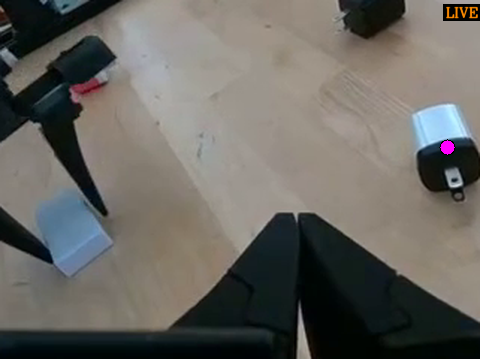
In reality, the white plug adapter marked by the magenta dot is 3 cm wide.
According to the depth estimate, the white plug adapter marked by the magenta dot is 23 cm from the camera.
